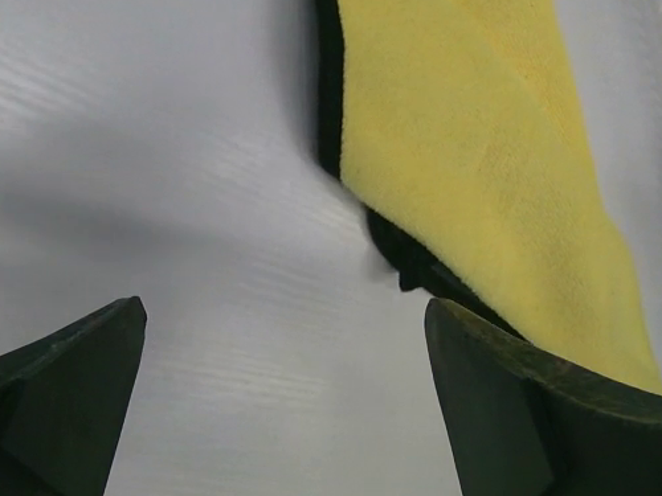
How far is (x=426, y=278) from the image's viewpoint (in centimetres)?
24.7

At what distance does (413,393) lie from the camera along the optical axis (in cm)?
26.5

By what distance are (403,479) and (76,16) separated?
0.844 feet

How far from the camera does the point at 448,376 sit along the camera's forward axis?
0.134 m

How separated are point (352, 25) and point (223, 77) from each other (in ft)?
0.176

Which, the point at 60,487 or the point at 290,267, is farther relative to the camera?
the point at 290,267

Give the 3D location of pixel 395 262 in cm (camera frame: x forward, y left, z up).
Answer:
(24.3, -2.9, -0.6)

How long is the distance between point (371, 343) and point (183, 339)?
3.54 inches

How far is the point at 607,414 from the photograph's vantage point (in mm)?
67

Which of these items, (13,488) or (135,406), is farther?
(135,406)

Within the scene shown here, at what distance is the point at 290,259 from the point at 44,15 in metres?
0.125

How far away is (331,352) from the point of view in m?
0.237

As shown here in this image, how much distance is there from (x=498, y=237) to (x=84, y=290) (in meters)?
0.183

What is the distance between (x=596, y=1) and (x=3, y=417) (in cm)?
31.9

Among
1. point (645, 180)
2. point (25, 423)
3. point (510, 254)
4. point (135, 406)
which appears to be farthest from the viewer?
point (645, 180)

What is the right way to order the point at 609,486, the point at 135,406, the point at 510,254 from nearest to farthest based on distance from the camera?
1. the point at 609,486
2. the point at 135,406
3. the point at 510,254

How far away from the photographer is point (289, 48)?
7.97 inches

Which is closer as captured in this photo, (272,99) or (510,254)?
(272,99)

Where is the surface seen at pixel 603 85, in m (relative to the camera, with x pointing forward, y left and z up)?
(0.291, -0.150, 0.090)

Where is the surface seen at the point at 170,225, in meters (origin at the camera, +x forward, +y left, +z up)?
(0.193, 0.061, 0.009)

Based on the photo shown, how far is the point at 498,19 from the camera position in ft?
0.763

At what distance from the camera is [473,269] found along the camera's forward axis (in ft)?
0.808

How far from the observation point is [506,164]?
24.0cm
